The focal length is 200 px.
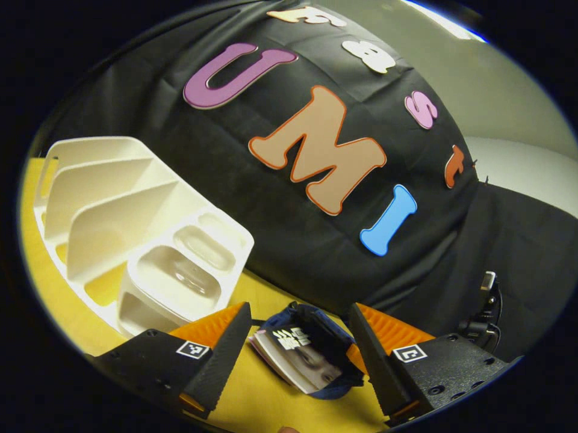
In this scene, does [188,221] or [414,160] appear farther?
[414,160]

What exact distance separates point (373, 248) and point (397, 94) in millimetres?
658

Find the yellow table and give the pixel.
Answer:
(256, 408)

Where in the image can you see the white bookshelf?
(142, 229)

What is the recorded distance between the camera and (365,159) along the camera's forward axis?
1.718ft

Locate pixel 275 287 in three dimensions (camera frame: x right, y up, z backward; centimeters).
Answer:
(-4.8, -26.6, -59.5)

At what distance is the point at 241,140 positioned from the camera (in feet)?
1.491

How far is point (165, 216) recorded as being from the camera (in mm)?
316

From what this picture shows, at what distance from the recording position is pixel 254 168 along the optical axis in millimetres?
489

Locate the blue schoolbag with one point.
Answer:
(335, 337)

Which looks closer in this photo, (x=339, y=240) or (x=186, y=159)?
(x=186, y=159)

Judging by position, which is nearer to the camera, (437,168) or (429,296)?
(429,296)

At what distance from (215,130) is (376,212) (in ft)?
1.886

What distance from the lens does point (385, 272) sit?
66.8 centimetres

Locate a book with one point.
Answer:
(296,361)

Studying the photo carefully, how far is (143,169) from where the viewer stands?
0.289 metres

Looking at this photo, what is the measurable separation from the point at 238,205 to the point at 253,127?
244 millimetres

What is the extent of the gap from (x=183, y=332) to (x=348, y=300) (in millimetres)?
713

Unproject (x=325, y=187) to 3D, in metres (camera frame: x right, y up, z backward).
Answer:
(0.103, 0.093, -0.538)

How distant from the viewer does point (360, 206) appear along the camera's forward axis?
58.7 cm

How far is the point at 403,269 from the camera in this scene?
0.685 meters
